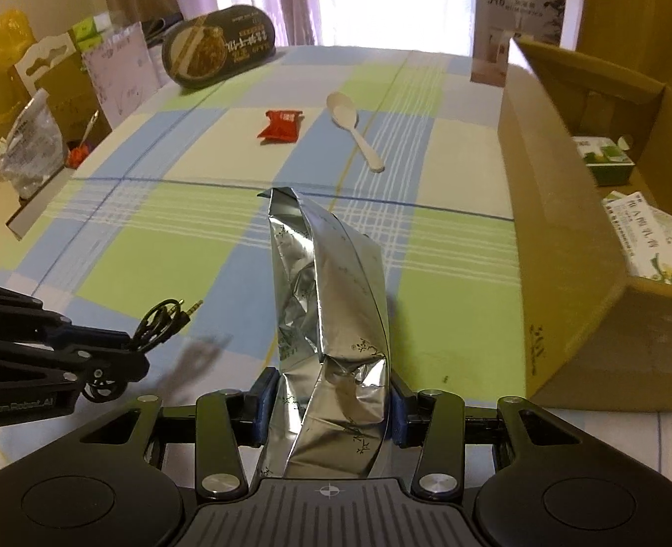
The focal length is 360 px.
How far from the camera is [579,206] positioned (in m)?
0.160

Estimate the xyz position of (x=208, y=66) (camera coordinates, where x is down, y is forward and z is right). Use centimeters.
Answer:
(-35.8, 54.1, -21.5)

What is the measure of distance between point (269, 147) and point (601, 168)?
0.379m

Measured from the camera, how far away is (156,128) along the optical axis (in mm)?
490

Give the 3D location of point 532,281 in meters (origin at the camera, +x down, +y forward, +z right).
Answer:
(0.005, 0.239, 0.140)

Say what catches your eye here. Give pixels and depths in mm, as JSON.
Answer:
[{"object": "white carton", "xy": [518, 29], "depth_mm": 404}]

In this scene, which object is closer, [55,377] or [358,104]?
[55,377]

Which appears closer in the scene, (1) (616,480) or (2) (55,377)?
(1) (616,480)

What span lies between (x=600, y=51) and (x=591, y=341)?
67.4 centimetres

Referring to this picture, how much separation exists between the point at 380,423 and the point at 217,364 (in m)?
0.176

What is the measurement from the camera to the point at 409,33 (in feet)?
4.034

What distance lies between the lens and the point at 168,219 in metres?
0.354

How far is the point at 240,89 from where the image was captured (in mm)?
537

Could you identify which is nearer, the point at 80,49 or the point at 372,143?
the point at 372,143

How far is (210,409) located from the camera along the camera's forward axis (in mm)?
84

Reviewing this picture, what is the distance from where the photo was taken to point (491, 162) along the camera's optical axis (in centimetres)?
36.8

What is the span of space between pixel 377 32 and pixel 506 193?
127.5 cm

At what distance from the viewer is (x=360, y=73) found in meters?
0.538
